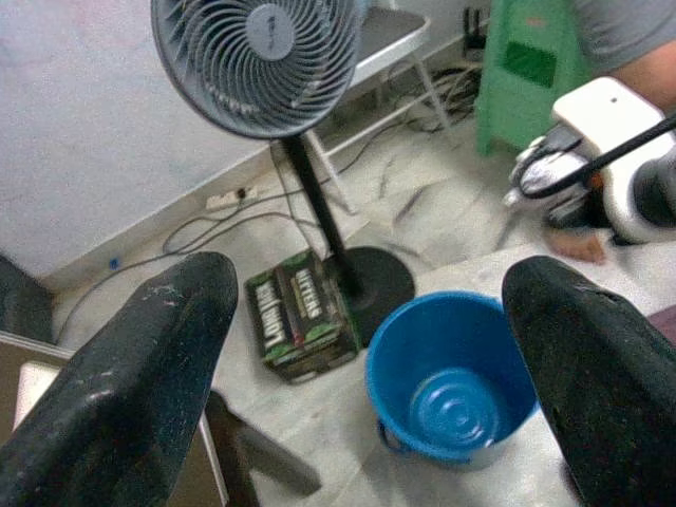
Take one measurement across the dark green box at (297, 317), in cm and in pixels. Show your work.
Physical size: about 25.4 cm
Edge pixels: (274, 268), (322, 371)
Size in the image = sqrt((322 - 274)^2 + (371 - 268)^2) = 114 px
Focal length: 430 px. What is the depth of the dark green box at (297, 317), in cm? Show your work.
Distance from the camera = focal length * physical size / size in the image = 430 * 25.4 / 114 = 95.8 cm
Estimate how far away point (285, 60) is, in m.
0.54
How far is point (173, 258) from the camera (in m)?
1.31
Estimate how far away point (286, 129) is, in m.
0.57
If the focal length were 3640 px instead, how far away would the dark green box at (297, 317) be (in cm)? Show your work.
Distance from the camera = focal length * physical size / size in the image = 3640 * 25.4 / 114 = 811.0 cm
